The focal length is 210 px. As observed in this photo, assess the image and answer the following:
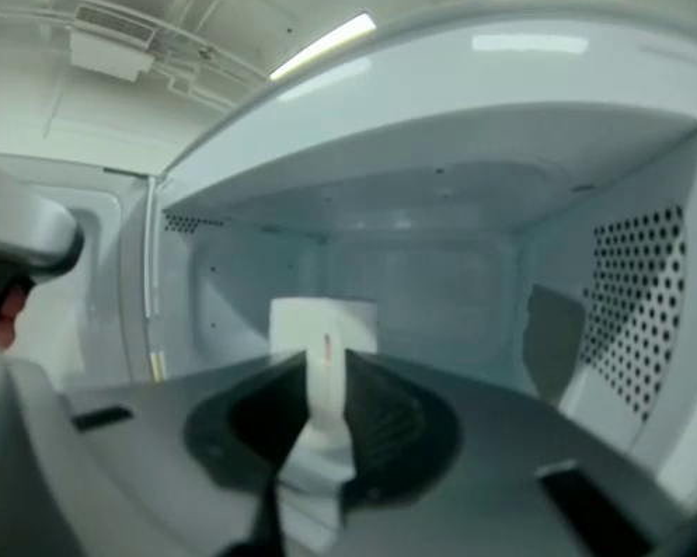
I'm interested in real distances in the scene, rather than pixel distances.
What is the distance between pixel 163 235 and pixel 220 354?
0.148 m

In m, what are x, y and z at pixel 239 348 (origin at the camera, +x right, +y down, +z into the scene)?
(-0.134, 0.091, 0.241)

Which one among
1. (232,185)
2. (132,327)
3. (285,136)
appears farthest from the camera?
(132,327)

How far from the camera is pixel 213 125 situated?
0.261 feet

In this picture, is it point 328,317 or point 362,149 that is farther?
point 328,317

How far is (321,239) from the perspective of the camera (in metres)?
0.353

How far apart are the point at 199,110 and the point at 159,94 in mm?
638

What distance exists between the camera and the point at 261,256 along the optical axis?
0.254m

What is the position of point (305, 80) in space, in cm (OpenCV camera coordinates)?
(-1.3, -6.6, 5.2)

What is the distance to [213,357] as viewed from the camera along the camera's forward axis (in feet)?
0.683

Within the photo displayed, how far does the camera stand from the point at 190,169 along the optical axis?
0.327 ft

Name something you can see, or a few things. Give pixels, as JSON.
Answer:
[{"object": "white cup", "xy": [355, 324]}]

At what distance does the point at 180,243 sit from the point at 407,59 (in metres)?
0.204

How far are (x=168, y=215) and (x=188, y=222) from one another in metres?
0.019

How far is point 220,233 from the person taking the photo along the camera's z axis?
0.193 m

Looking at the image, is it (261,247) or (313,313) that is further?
(261,247)

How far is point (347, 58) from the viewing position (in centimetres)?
4.4

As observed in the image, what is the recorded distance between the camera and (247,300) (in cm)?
24.8
